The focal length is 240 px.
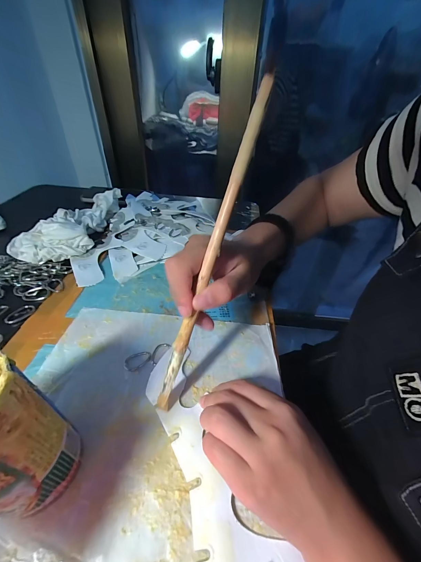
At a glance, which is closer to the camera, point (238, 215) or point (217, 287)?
point (217, 287)

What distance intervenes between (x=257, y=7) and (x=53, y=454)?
0.749m

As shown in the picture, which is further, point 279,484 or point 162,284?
point 162,284

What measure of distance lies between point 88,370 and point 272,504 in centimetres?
20.8

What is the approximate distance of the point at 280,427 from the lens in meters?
0.165

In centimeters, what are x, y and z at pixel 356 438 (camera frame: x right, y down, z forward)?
(13.1, 14.1, 21.4)

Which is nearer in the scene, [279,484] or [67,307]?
[279,484]

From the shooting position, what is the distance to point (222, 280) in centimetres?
19.2

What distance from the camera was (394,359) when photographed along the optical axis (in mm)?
178

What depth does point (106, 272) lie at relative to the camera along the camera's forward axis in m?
0.382

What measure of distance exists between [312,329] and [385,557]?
3.660 feet

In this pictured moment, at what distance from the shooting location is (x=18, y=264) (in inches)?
14.49

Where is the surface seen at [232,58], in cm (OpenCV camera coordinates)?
(5.0, -50.4, 55.8)

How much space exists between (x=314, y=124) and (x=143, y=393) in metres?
1.736

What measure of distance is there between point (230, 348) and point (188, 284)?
0.139 metres

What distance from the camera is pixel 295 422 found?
170 millimetres

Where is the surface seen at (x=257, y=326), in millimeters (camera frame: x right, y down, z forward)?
(62, 60, 316)

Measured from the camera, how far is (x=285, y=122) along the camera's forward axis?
1228 millimetres

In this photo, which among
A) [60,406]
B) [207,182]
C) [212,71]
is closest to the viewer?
[60,406]

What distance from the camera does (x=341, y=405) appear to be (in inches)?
9.31

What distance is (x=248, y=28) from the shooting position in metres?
0.514

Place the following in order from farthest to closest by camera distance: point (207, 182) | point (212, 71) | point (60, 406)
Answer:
point (207, 182) > point (212, 71) > point (60, 406)

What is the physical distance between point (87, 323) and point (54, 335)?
0.121 ft
